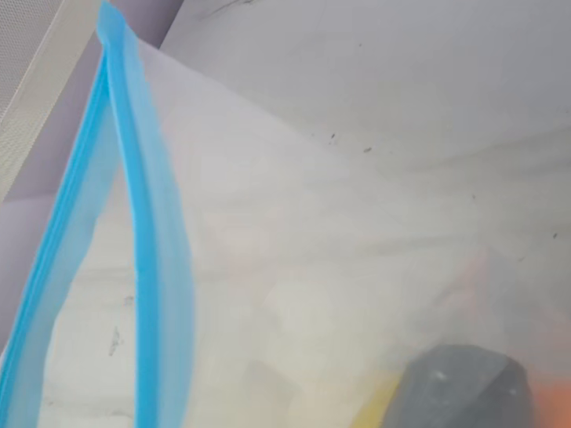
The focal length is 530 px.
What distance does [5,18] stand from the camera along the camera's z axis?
521 millimetres

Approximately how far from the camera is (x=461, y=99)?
44.2 cm

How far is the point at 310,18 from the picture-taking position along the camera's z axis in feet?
1.821

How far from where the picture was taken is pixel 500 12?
458 millimetres

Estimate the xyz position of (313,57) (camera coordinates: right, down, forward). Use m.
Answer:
(0.018, -0.136, 0.530)

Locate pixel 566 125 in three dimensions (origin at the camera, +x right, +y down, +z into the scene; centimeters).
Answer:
(16.2, -5.0, 40.1)

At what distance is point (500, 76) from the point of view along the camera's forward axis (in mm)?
436

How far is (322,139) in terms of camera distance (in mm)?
487

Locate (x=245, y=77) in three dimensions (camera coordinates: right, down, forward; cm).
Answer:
(-4.6, -13.1, 56.5)

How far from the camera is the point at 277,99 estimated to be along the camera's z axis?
1.742 ft

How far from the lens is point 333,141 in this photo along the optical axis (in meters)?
0.480

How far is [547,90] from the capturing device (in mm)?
417
